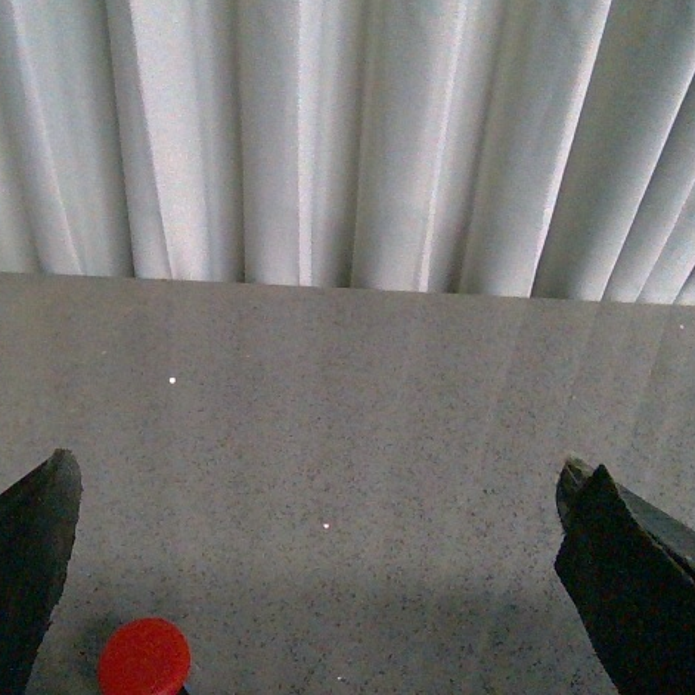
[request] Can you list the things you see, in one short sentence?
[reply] I see a round red-topped item, a speckled grey surface, a light curtain and two dark gripper fingers.
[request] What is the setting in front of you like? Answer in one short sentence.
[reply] It is a flat, speckled grey surface with a pale pleated curtain behind it.
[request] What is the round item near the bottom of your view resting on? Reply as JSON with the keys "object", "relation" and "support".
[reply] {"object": "round red-topped item", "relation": "on", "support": "grey speckled surface"}
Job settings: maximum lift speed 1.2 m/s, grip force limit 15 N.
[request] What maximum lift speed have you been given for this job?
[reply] 1.2 m/s
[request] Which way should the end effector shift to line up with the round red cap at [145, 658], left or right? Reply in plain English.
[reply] I'd say left.
